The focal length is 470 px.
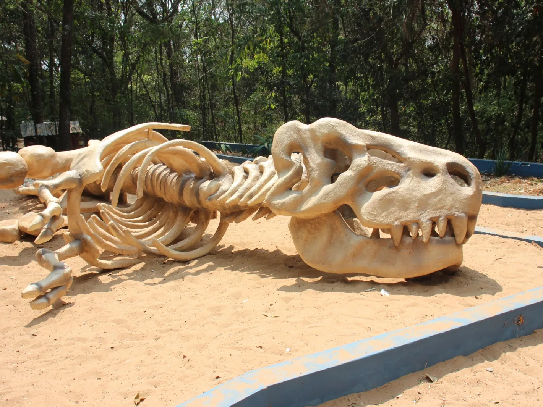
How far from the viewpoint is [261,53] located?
13104 mm

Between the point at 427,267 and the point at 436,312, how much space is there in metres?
0.46

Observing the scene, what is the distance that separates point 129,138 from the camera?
17.4 ft

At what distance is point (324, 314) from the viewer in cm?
313

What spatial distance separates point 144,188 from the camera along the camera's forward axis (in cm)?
592

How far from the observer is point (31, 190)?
287 inches

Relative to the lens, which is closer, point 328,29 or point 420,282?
point 420,282

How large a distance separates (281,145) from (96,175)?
1806mm

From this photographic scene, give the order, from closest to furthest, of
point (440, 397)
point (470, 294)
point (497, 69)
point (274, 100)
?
1. point (440, 397)
2. point (470, 294)
3. point (497, 69)
4. point (274, 100)

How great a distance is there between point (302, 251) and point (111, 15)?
40.2ft

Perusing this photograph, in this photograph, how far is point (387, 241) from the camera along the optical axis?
349 cm

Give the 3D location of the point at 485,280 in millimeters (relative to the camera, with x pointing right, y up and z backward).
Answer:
(1640, -589, -3563)

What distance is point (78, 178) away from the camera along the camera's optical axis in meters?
4.38

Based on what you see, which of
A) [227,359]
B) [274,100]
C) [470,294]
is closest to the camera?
[227,359]

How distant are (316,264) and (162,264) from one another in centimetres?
201

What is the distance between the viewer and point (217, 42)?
52.0 feet

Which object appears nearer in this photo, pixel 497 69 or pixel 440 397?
pixel 440 397

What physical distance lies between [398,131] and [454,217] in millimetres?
8779

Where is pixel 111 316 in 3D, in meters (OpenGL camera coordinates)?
(-1.27, -0.90, -3.73)

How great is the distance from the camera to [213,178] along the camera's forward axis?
16.9ft

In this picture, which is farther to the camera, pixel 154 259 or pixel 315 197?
pixel 154 259

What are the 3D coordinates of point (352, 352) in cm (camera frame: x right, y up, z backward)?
(40, -74, -232)

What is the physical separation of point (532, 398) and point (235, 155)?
1108 cm
